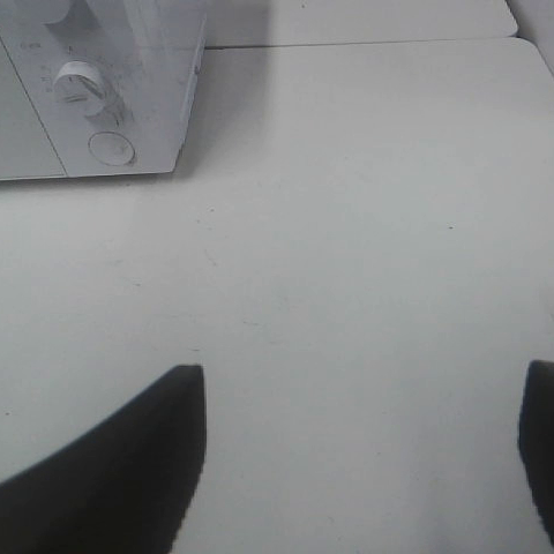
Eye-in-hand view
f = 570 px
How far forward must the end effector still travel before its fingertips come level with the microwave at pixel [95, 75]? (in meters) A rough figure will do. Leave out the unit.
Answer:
0.35
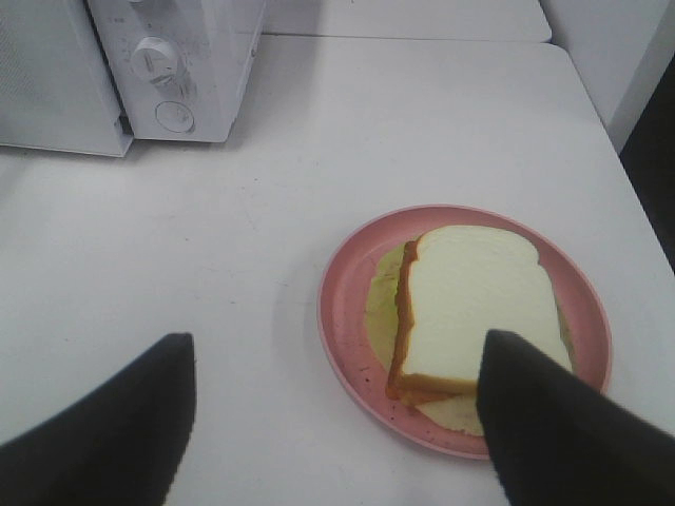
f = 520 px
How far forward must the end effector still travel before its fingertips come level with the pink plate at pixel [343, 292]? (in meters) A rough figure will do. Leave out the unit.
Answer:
0.27
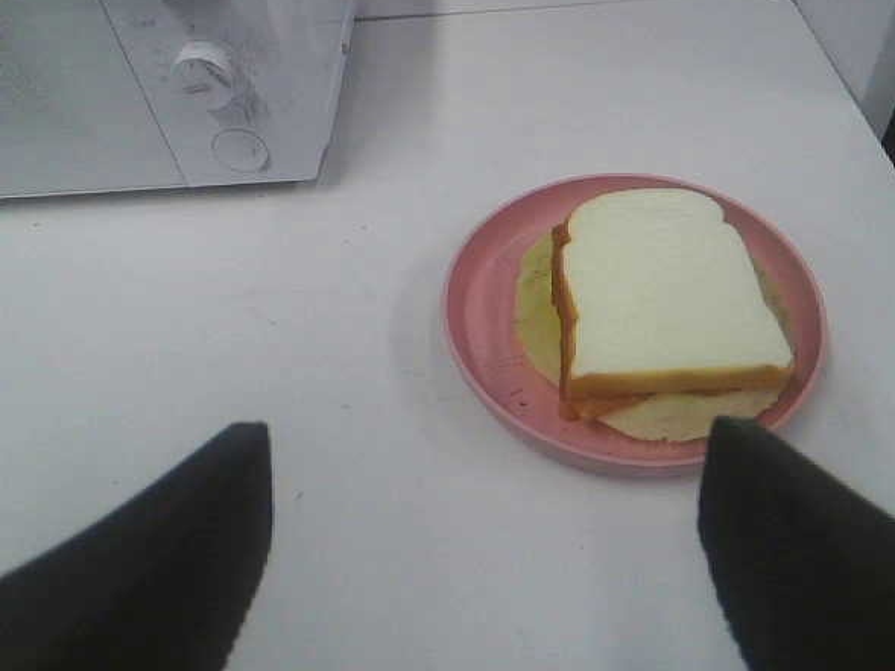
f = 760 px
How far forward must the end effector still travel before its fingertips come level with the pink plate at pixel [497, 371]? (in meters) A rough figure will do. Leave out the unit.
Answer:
0.28
